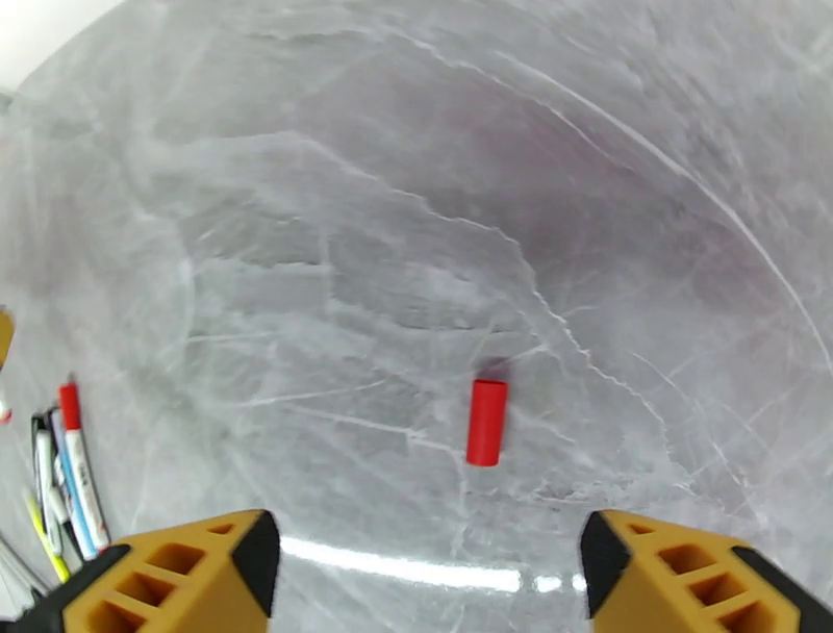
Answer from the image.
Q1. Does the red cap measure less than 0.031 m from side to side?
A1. Yes

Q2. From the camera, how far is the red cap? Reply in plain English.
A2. 0.192 m from the camera.

